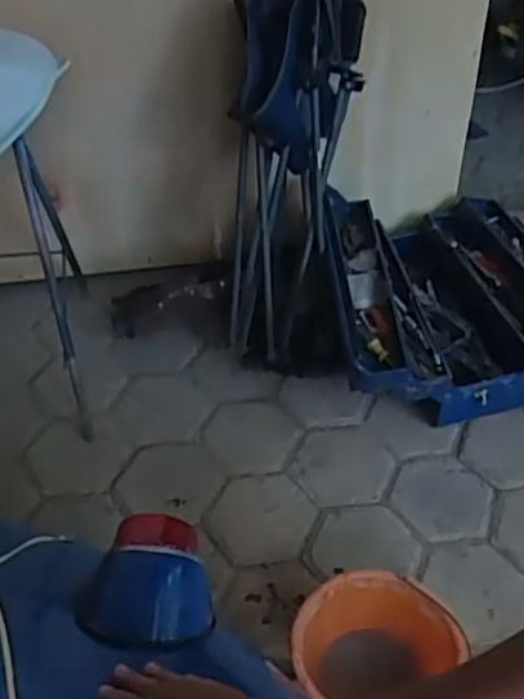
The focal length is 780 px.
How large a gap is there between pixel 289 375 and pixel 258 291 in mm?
215

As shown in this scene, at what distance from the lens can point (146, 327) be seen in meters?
1.66

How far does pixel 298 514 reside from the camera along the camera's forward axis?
1436mm

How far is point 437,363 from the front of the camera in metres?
1.54

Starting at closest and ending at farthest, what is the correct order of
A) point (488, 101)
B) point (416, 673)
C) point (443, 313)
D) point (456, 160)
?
point (416, 673) < point (443, 313) < point (456, 160) < point (488, 101)

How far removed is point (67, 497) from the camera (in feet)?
4.82

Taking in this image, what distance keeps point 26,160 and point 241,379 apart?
607 millimetres

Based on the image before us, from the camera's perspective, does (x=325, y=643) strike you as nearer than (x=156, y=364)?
Yes

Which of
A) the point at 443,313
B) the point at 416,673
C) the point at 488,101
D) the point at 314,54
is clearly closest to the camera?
the point at 416,673

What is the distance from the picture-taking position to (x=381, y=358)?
1520mm

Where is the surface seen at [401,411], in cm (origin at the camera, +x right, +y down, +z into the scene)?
(28.9, 12.9, 160.5)

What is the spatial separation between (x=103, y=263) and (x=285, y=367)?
0.57 metres

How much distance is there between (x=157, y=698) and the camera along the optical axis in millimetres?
505

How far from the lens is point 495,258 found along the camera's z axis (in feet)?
5.86

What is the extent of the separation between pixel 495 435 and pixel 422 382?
0.23 m

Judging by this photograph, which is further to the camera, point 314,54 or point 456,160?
point 456,160

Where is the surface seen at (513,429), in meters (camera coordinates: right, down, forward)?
(0.518, 0.165, 1.587)

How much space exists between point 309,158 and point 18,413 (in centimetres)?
82.1

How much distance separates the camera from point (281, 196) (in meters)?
1.58

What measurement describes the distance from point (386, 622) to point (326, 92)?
3.197 ft

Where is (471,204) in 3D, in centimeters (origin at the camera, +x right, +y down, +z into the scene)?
(50.8, -35.1, 189.7)

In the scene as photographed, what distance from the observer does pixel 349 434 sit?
61.96 inches

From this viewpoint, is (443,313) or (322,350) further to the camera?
(322,350)
